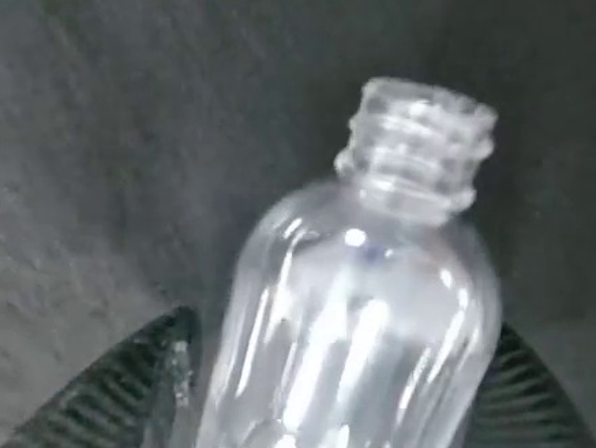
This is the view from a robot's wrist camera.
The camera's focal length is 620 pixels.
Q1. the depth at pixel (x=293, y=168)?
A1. 11.1cm

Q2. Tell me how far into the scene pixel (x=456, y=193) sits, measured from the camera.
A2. 10.5cm

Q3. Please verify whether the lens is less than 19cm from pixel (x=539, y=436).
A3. yes

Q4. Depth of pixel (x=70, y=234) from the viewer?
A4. 11.7cm

